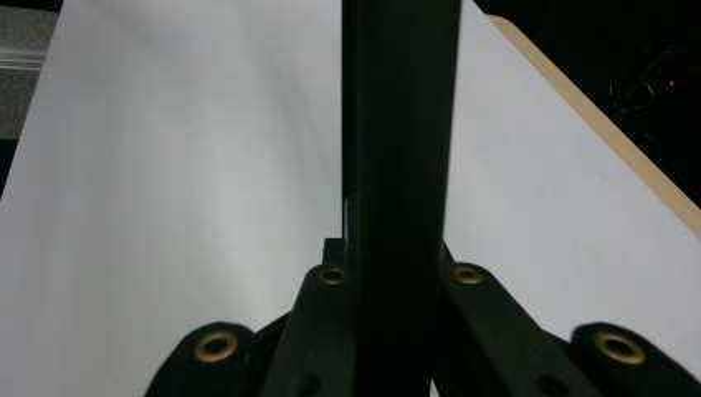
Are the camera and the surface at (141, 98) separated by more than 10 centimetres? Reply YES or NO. YES
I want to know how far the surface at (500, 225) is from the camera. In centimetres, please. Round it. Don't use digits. twenty-six centimetres
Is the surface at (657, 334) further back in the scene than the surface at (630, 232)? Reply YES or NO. NO
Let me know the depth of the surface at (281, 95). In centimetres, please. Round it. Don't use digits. twenty-nine centimetres
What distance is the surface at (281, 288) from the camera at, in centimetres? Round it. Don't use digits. nineteen centimetres
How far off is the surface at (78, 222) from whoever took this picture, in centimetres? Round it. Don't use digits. eighteen centimetres
